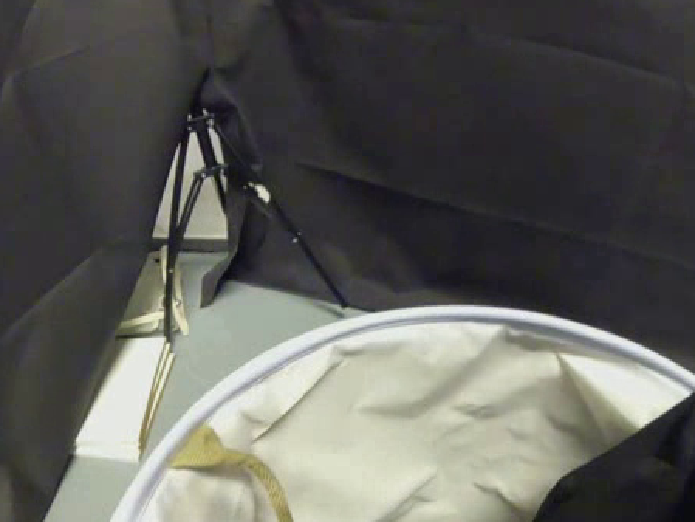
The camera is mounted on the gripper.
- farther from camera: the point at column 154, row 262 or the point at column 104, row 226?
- the point at column 154, row 262
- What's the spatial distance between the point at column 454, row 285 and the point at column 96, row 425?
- around 79.7 centimeters
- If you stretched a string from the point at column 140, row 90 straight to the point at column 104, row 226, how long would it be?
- around 26.6 centimeters
